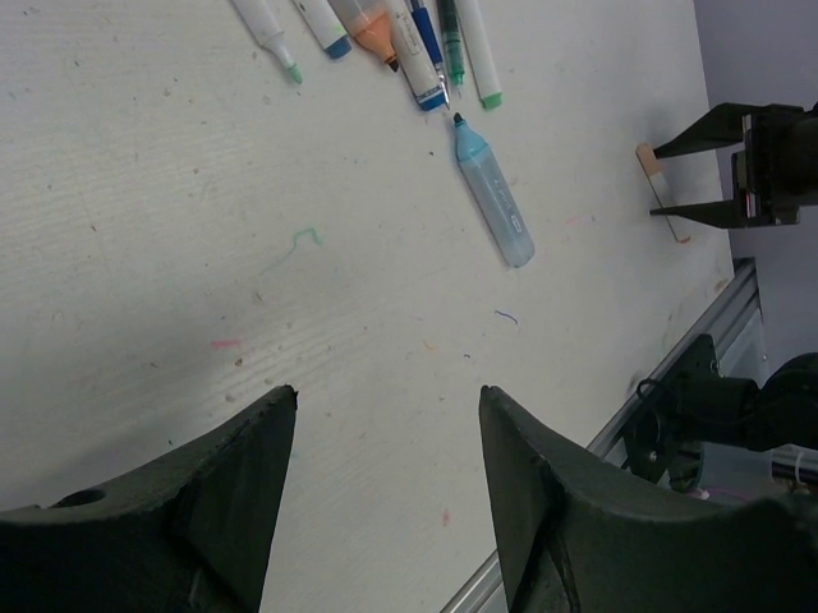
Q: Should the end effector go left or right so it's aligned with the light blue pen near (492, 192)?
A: Right, as far as I can tell.
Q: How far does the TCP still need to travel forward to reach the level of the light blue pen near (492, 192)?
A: It's 17.4 cm.
